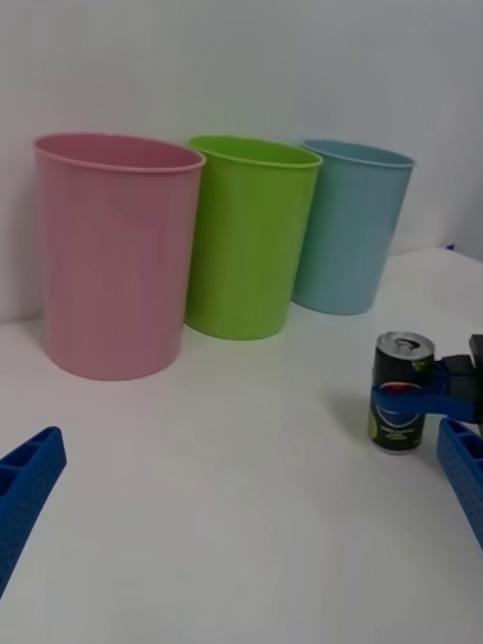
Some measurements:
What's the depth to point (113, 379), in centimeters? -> About 50.1 centimeters
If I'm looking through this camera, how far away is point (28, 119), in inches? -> About 19.1 inches
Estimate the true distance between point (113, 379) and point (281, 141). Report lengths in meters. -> About 0.389 meters
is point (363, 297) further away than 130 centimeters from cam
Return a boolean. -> False
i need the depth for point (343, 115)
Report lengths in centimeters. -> About 70.7 centimeters
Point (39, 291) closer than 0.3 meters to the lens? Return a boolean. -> False
